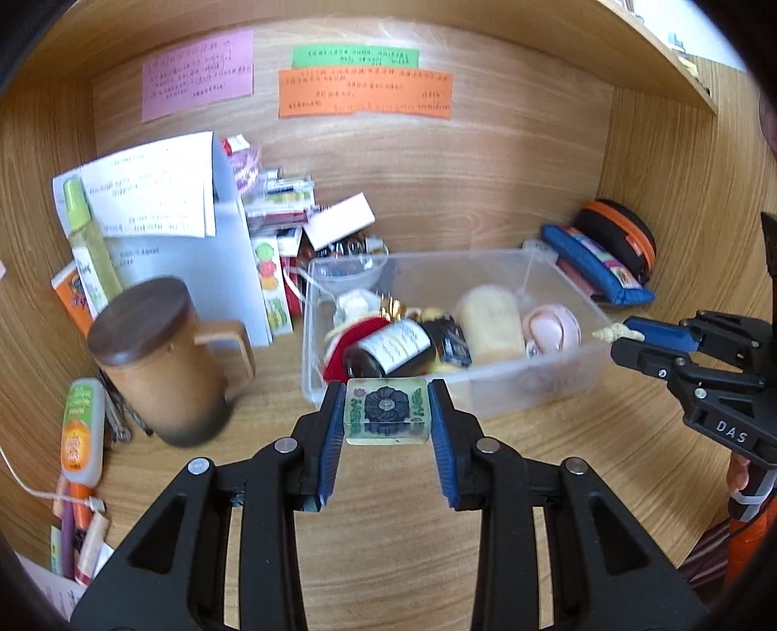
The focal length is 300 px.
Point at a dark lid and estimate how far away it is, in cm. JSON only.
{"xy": [146, 314], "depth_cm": 14.6}
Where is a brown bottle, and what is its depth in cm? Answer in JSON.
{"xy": [403, 347], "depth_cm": 18.8}
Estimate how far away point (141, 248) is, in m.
0.200
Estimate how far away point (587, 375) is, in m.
0.219
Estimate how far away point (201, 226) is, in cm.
16.3
